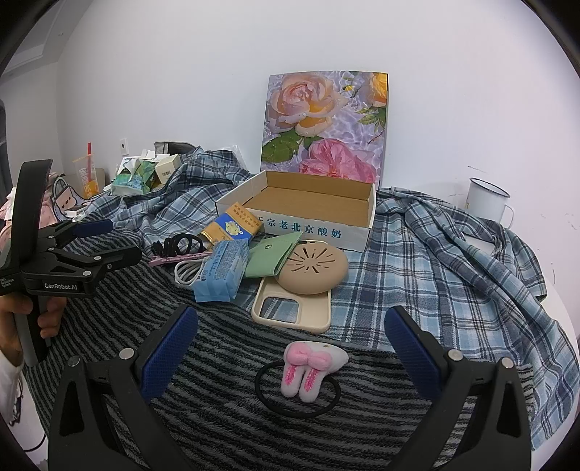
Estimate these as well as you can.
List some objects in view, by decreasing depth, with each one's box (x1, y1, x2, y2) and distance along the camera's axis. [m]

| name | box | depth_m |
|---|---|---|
| floral picture board | [261, 71, 388, 188] | 0.442 |
| open cardboard box | [216, 171, 376, 252] | 0.387 |
| yellow snack box | [201, 202, 262, 245] | 0.296 |
| green pouch | [244, 232, 302, 278] | 0.238 |
| black cable | [151, 233, 206, 257] | 0.237 |
| white cable | [174, 257, 207, 287] | 0.236 |
| tan round case | [277, 242, 348, 295] | 0.229 |
| beige phone case | [251, 277, 331, 334] | 0.200 |
| blue tissue pack | [192, 239, 249, 303] | 0.196 |
| bunny hair tie | [281, 341, 348, 403] | 0.127 |
| black cable | [254, 360, 341, 419] | 0.105 |

